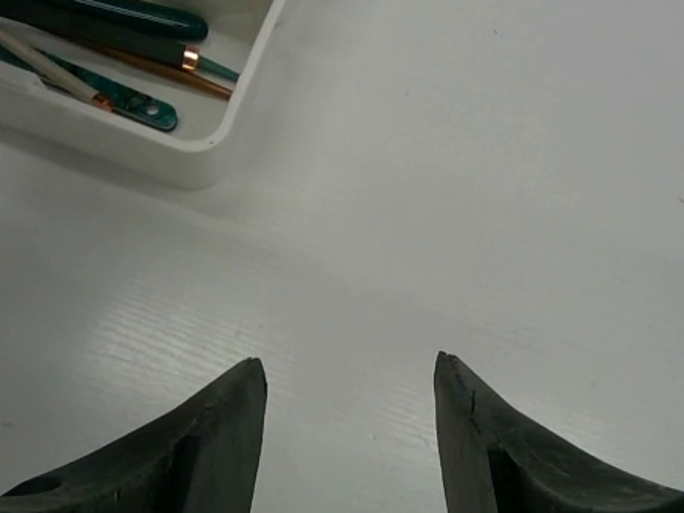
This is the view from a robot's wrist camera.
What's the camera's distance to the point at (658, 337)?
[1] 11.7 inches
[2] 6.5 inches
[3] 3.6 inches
1
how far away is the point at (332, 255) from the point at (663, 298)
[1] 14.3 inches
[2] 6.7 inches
2
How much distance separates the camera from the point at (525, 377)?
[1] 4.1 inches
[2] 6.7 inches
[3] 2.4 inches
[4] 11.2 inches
4
